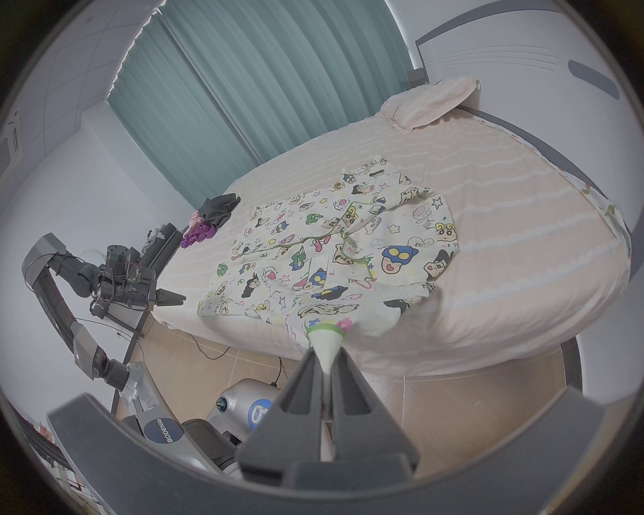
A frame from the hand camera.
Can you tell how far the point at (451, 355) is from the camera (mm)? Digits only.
215
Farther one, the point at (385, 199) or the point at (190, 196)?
point at (190, 196)
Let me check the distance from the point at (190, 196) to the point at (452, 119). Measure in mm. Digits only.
2967
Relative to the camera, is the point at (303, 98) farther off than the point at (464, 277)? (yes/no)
yes
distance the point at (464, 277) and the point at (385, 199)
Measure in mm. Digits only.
213
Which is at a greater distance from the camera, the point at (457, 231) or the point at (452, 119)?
point at (452, 119)
